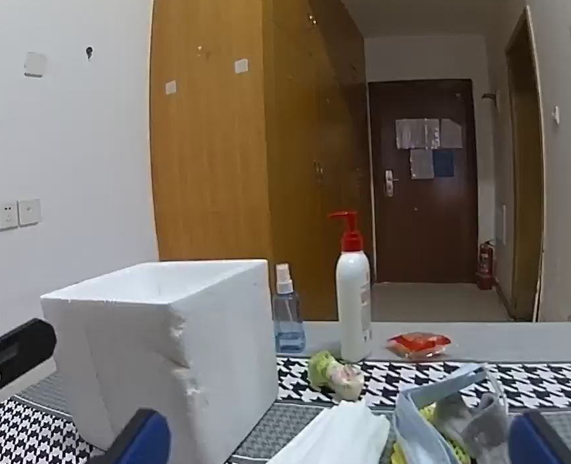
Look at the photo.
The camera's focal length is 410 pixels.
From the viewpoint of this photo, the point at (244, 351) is 37 cm away.
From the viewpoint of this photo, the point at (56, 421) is 40 cm away.
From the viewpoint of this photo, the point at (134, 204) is 172 cm away.
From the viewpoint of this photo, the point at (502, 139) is 297 cm away.
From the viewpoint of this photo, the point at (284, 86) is 182 cm away.
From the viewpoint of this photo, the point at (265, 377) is 42 cm away.
